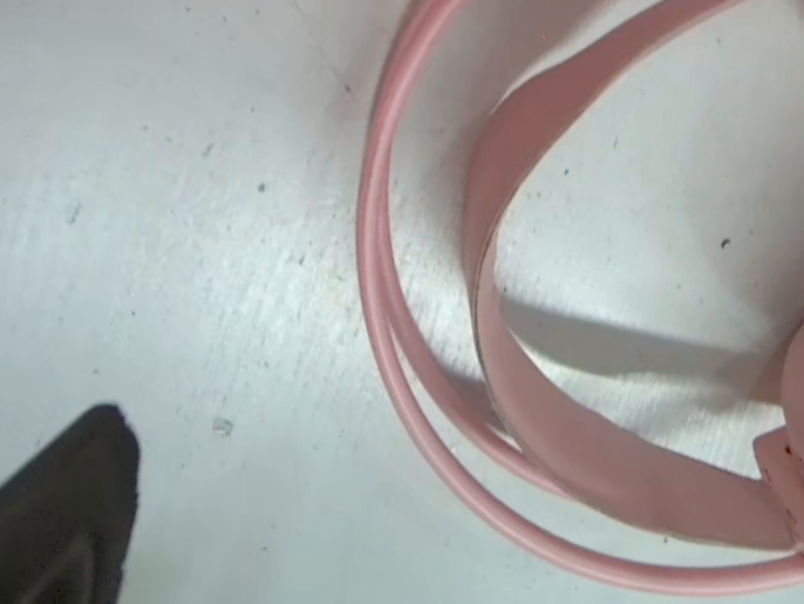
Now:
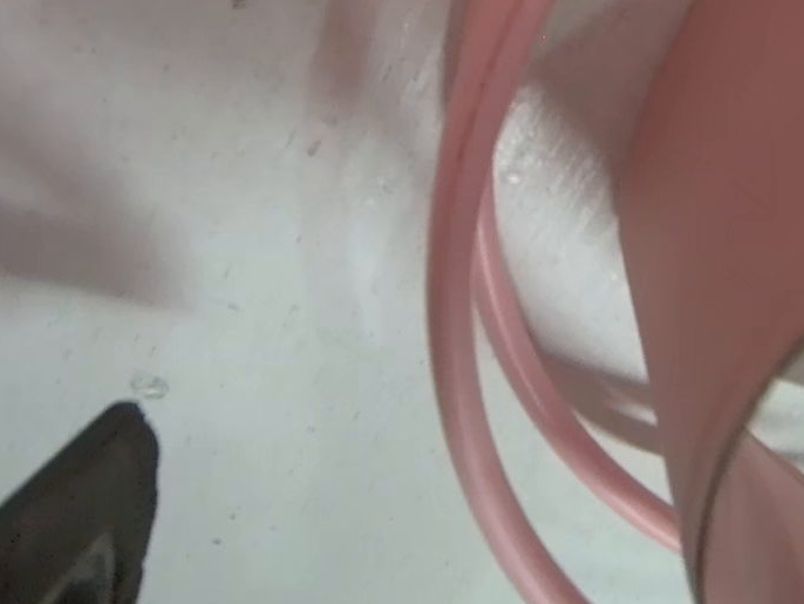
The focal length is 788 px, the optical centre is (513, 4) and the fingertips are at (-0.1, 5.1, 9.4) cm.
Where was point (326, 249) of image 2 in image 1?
[313, 319]
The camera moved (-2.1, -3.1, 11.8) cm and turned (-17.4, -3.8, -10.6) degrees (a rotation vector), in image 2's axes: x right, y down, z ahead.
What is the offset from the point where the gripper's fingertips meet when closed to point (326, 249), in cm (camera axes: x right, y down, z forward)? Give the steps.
In image 1: (313, 319)
Lens distortion: small, but non-square pixels can throw off triangulation
Depth by eye: about 11.3 cm
Right of the camera: about -2.7 cm
Down from the camera: about 3.3 cm
From the fingertips = (right, down, depth) - fingertips = (-2.7, 3.3, 11.3) - (-0.1, 5.1, 9.4) = (-2.6, -1.8, 1.9) cm
Between the fingers? no
